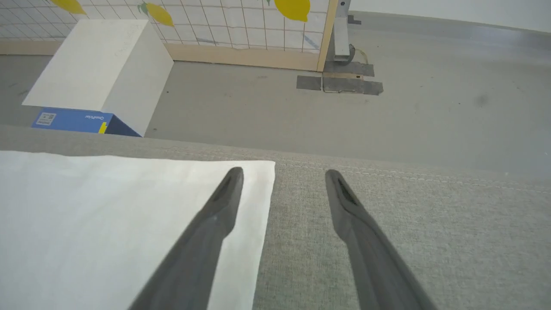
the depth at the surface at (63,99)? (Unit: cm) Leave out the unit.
45.8
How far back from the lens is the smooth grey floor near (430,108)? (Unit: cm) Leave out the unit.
59.7
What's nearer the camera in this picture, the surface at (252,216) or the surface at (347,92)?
surface at (252,216)
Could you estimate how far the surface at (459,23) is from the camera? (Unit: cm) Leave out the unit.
61.3
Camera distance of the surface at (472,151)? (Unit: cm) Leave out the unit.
53.9
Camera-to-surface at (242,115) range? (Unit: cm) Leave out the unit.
60.4
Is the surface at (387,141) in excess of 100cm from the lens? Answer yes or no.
no
